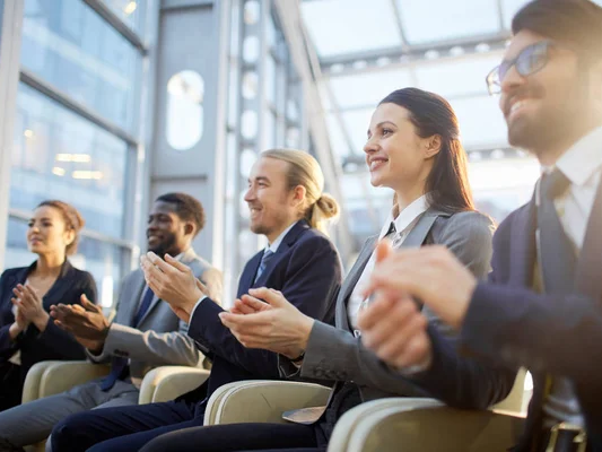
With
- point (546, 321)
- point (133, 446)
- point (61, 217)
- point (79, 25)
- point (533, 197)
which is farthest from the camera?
point (79, 25)

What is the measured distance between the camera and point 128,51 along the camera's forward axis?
5.69 m

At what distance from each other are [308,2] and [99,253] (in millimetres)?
4932

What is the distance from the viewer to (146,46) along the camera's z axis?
591 centimetres

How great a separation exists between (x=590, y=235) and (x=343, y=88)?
27.7 ft

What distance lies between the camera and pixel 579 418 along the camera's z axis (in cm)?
107

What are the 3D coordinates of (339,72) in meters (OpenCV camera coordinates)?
(0.57, -2.26, 8.91)

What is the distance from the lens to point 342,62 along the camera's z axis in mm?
8886

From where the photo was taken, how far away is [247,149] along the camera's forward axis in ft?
22.1

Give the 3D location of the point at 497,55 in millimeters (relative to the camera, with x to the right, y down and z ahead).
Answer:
(2653, -2295, 8099)

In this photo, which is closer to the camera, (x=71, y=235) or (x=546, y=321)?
(x=546, y=321)

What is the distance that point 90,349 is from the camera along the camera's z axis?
2909 mm

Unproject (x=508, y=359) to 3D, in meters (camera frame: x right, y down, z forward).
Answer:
(0.27, 0.18, 0.79)

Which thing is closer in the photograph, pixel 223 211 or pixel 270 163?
pixel 270 163

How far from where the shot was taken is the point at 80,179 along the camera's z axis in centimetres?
488

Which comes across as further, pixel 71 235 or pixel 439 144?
pixel 71 235

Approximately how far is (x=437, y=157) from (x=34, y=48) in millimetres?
3497

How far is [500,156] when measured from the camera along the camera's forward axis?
905cm

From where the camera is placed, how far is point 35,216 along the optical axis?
3445 mm

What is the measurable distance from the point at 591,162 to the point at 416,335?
0.49 metres

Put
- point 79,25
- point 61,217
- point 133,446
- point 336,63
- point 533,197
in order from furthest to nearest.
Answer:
point 336,63
point 79,25
point 61,217
point 133,446
point 533,197

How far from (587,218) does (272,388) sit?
119 cm

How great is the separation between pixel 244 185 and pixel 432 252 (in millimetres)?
5880
